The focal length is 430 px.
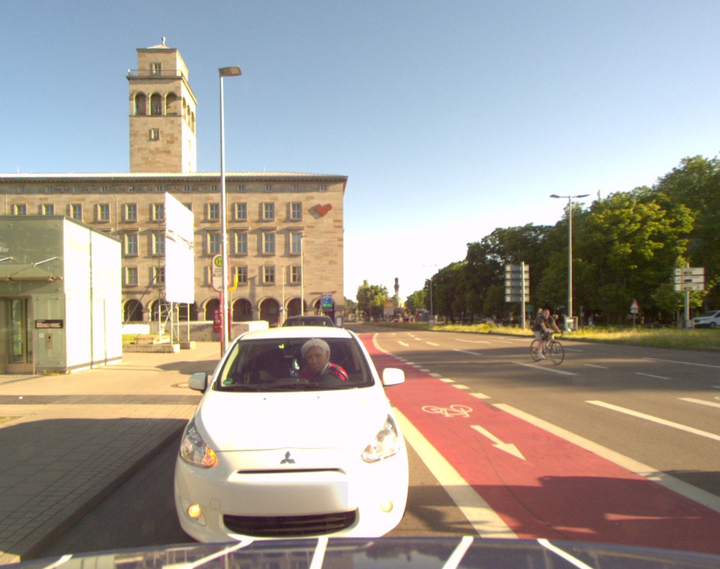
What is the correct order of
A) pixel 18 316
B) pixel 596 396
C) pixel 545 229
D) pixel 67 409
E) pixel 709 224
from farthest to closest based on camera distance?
pixel 545 229, pixel 709 224, pixel 18 316, pixel 596 396, pixel 67 409

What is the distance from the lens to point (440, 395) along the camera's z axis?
898cm

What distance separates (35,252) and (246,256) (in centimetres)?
4517

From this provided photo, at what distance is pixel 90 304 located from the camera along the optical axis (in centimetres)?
1206

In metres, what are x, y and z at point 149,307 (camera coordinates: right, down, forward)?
(-27.67, 2.93, 53.47)

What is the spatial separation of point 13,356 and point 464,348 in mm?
17436

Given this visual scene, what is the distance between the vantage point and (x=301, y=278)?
60296mm

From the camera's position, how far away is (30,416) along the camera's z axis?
21.2 ft

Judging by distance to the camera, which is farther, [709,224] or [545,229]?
[545,229]

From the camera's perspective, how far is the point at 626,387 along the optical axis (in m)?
9.63

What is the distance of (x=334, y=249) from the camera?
186 ft

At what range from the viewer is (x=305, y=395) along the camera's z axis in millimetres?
4340

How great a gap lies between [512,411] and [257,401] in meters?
4.70

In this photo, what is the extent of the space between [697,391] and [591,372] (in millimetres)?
3018

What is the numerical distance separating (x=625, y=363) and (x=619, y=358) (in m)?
1.49

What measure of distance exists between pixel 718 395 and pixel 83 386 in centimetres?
1340

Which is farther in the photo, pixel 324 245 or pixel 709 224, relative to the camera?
pixel 709 224

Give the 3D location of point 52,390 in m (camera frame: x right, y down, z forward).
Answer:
(-6.96, 2.37, 8.90)

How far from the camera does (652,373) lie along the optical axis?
11530mm

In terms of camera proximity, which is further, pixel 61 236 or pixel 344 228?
pixel 344 228

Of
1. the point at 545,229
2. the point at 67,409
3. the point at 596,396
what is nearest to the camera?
the point at 67,409

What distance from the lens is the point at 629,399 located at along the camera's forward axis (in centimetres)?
836

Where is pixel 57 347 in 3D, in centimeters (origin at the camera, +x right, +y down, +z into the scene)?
(-804, 166, 1054)
